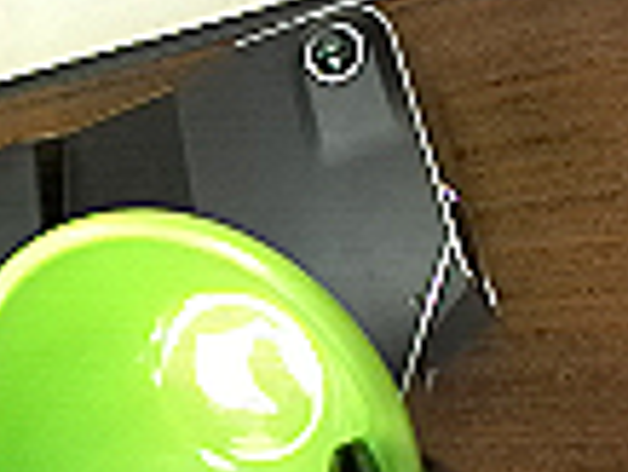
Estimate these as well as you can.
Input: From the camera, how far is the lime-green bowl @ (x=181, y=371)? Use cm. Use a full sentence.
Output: The distance from the camera to the lime-green bowl @ (x=181, y=371) is 16.8 cm.
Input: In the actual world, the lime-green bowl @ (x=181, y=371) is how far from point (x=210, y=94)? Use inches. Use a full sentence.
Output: The straight-line distance between the lime-green bowl @ (x=181, y=371) and point (x=210, y=94) is 15.7 in.
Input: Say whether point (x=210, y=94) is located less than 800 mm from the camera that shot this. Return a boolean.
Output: true
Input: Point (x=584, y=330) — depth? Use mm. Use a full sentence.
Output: Measured from the camera, point (x=584, y=330) is 653 mm away.
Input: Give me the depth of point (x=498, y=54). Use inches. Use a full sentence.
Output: Point (x=498, y=54) appears at a camera distance of 27.1 in.
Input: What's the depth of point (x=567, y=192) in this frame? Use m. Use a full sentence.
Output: The range from the camera to point (x=567, y=192) is 0.659 m.
